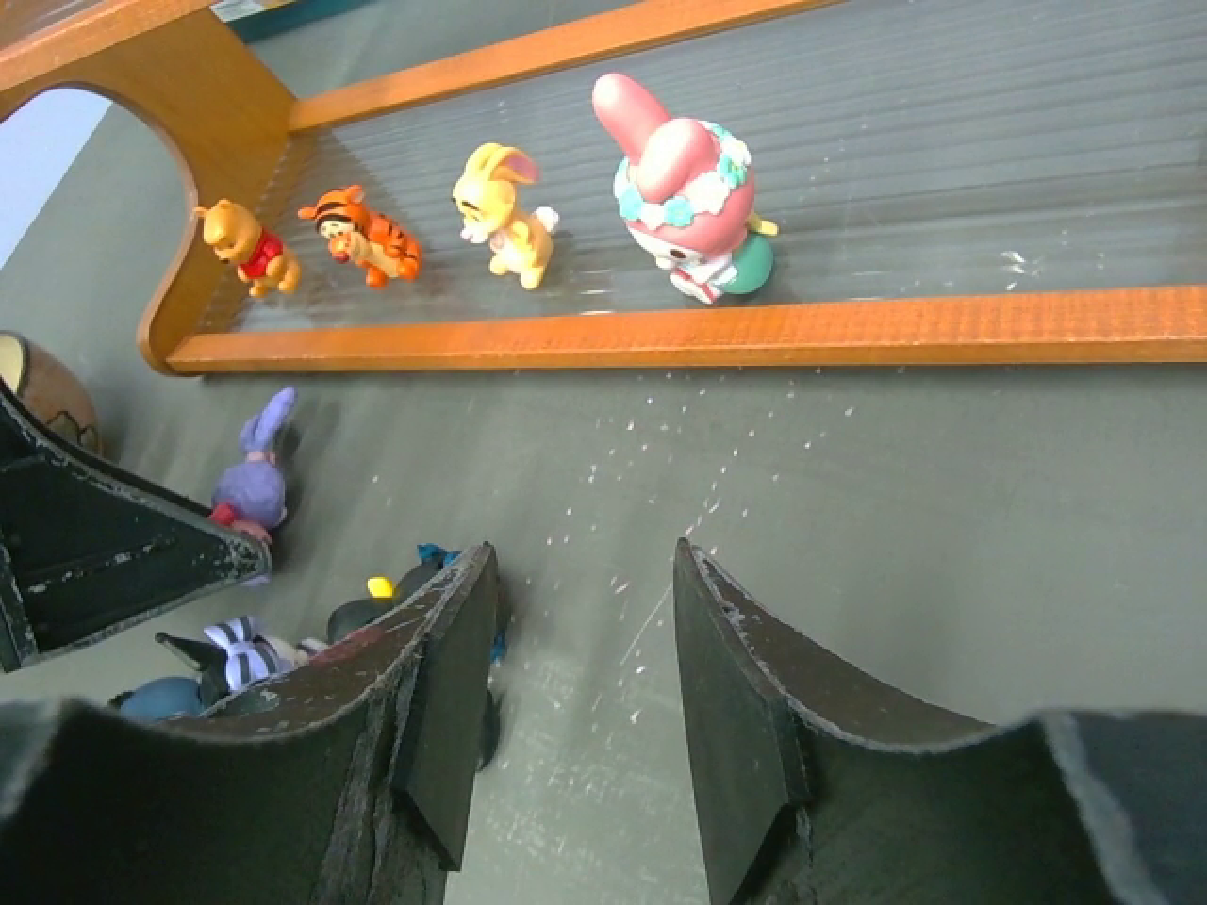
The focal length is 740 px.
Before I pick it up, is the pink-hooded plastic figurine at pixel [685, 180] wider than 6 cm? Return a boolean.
false

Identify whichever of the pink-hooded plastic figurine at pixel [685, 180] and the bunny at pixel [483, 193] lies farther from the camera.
The bunny, it's more distant.

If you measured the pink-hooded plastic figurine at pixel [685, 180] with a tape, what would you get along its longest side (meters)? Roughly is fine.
It's 0.07 m long.

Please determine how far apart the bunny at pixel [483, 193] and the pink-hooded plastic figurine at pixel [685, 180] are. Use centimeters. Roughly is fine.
Just about 9 cm.

